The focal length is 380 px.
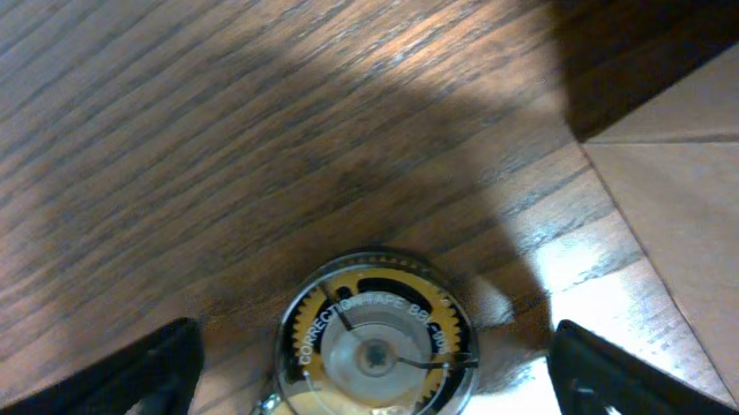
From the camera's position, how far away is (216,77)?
9.0 cm

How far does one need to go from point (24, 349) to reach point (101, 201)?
0.048m

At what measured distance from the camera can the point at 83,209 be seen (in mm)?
96

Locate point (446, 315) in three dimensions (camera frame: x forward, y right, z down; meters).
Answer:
(0.086, 0.017, 0.024)

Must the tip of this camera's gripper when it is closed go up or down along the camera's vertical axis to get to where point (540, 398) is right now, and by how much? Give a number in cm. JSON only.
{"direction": "down", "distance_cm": 1.8}

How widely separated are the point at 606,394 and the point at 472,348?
1.07 inches

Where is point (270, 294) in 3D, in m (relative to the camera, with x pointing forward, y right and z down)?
(0.098, -0.027, 0.023)

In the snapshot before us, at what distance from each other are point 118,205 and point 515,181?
10.1cm

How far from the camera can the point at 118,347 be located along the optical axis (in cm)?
10.1

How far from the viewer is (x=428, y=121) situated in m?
0.091

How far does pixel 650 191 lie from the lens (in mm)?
76

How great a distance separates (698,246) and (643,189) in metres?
0.014

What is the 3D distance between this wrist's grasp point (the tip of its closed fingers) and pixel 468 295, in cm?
2.8

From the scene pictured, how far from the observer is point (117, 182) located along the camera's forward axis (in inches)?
3.72

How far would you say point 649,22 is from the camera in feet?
0.284

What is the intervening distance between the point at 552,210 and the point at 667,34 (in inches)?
1.90

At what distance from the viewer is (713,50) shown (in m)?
0.087

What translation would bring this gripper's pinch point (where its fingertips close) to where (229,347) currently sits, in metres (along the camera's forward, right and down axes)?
(0.005, -0.038, 0.004)

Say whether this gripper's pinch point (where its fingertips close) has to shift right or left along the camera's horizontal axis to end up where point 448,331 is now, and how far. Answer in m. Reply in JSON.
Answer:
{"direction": "right", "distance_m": 0.018}

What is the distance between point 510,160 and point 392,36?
4.2cm

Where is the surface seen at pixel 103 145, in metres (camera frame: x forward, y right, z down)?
(0.093, -0.068, -0.016)

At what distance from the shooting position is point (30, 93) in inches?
3.61
